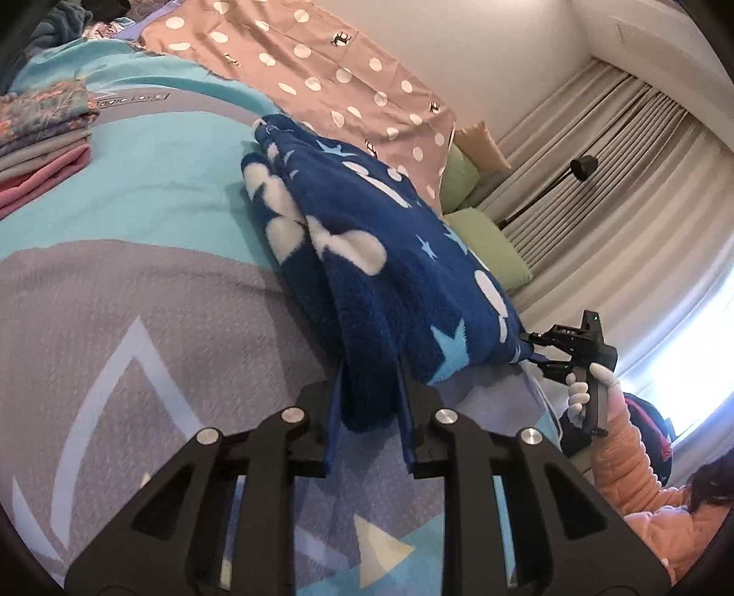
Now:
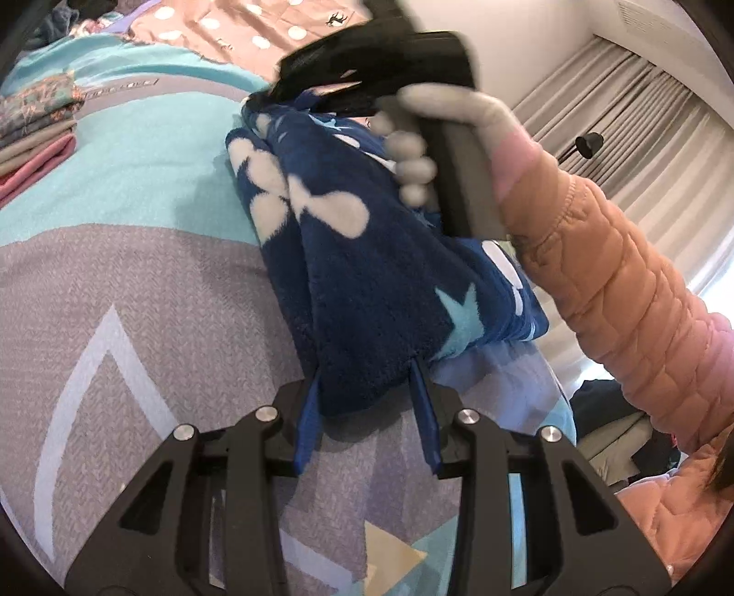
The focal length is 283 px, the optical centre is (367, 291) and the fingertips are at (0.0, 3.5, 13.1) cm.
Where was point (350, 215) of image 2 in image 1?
[369, 255]
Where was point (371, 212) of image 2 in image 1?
[387, 253]
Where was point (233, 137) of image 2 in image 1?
[249, 162]
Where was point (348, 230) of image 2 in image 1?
[368, 268]
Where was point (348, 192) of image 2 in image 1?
[365, 232]
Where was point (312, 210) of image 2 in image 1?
[333, 248]
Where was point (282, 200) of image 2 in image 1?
[298, 224]
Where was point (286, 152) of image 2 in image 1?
[301, 191]
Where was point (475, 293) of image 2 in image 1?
[464, 326]
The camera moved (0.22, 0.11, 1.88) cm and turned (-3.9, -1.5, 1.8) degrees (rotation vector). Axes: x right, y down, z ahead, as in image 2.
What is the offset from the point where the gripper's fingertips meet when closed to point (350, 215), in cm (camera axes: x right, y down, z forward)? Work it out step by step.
Match in image 1: (369, 255)
Lens distortion: too large to triangulate
Estimated depth ≈ 12.3 cm
Right of the camera = (x − centre x) × depth / focal length = (350 − 367) × 12.3 / 283 = -0.7 cm
Down from the camera = (y − centre y) × depth / focal length = (215 − 291) × 12.3 / 283 = -3.3 cm
From the fingertips = (right, down, depth) − fingertips = (-0.7, -3.3, 12.3) − (0.0, 3.5, 13.1) = (-0.7, -6.8, -0.8) cm
If I closed now, would that point be between the fingertips? no
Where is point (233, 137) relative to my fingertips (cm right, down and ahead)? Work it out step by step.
Match in image 1: (249, 162)
Lens distortion: too large to triangulate
Estimated depth ≈ 16.4 cm
Right of the camera ≈ -9.6 cm
Down from the camera ≈ -11.0 cm
From the fingertips = (right, down, depth) − fingertips = (-9.6, -11.0, 16.4) − (0.0, 3.5, 13.1) = (-9.6, -14.5, 3.3) cm
If I closed now, would that point be between the fingertips? no
